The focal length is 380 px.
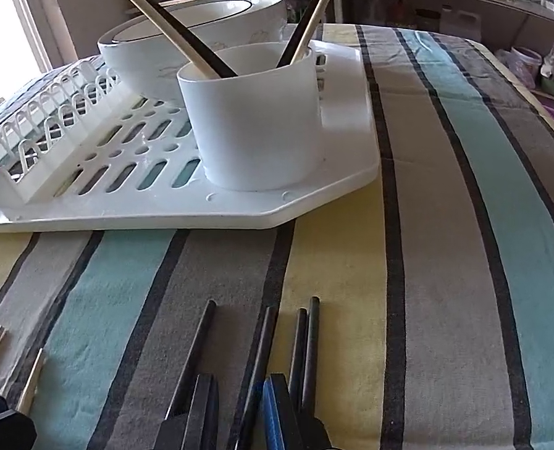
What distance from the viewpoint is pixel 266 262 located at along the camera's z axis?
0.555 feet

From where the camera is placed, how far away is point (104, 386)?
128mm

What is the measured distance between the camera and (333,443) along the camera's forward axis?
0.11 metres

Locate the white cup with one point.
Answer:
[259, 125]

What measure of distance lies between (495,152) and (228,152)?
0.587 feet

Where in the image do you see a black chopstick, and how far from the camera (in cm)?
(249, 390), 12.4 cm

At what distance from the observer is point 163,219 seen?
17.5 cm

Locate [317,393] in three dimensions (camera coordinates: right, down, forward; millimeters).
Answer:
(15, 58, 122)

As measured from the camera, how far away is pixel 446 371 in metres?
0.12

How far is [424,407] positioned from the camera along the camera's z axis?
11.4 centimetres

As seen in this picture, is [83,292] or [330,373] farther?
[83,292]

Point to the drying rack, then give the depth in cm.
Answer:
(129, 205), 19.3 cm

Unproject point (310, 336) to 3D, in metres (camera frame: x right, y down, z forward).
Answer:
(0.013, 0.041, 0.138)

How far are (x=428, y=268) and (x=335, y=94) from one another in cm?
16.5

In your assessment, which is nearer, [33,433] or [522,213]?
[33,433]

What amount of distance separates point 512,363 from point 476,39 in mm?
1402

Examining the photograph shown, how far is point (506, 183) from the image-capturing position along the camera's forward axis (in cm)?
20.3

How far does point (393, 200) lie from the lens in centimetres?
19.4

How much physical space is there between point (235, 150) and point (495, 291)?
0.440 ft
